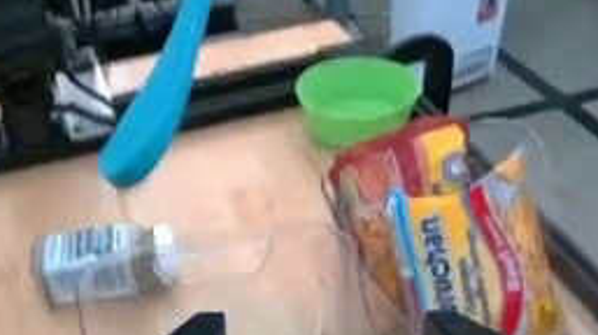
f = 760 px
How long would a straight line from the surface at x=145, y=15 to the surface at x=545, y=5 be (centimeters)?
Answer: Estimated: 159.5 centimeters.
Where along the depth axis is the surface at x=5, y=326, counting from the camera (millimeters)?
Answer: 550 millimeters, roughly.
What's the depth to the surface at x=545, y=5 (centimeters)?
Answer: Roughly 301.2 centimeters.
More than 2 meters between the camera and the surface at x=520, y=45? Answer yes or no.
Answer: yes
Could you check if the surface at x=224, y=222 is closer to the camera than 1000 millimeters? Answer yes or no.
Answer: yes
